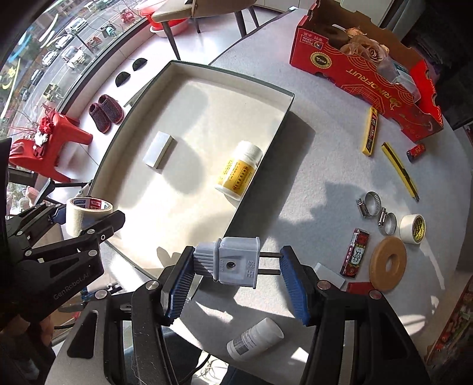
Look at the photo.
What is the longest measurement of the white bottle seen at (x=233, y=181)? Roughly is fine.
Answer:
0.06 m
Determine the physical width of the white bottle seen at (x=233, y=181). Roughly is fine.
Answer:
0.03 m
Say how far the red box seen at (x=350, y=73) is from the masking tape seen at (x=82, y=211). Roughly is fine.
Answer:
0.37 m
